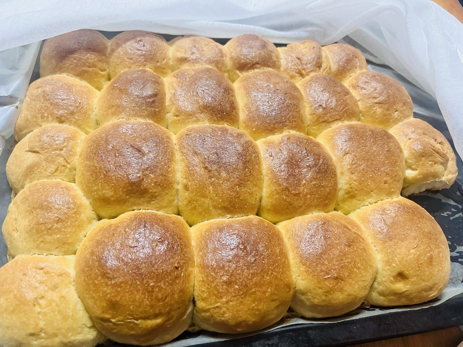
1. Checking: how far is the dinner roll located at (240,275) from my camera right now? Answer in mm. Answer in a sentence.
The dinner roll located at (240,275) sits about 260 millimeters away.
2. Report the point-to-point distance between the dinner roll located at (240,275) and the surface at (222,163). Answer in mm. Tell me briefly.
About 76 millimeters apart.
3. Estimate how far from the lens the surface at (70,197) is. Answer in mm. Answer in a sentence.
It's roughly 274 millimeters from the lens.
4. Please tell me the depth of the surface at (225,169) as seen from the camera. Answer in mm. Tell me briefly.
285 millimeters, roughly.
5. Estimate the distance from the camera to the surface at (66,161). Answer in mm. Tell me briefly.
289 millimeters.
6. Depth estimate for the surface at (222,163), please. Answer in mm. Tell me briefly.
287 millimeters from the camera.
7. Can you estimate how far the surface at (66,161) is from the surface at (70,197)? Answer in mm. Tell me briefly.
Approximately 30 millimeters.
